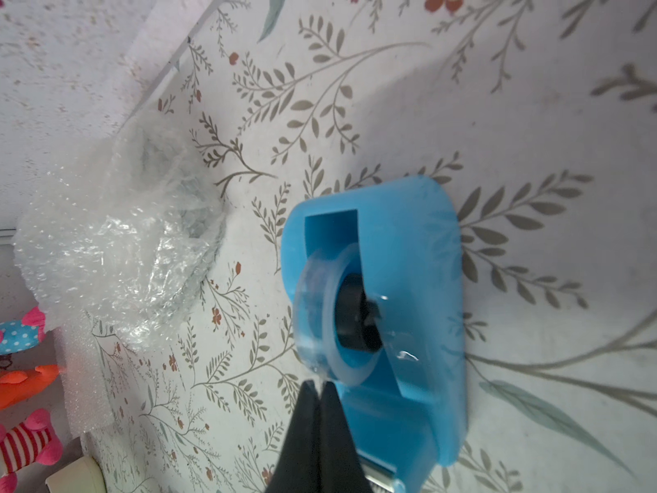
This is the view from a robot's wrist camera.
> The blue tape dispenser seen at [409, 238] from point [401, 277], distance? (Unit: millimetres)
10
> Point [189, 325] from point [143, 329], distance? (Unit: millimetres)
45
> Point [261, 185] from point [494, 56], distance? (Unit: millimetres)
123
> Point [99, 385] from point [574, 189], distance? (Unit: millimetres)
629
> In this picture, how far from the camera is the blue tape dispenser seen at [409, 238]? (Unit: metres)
0.075
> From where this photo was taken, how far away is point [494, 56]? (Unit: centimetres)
9.3
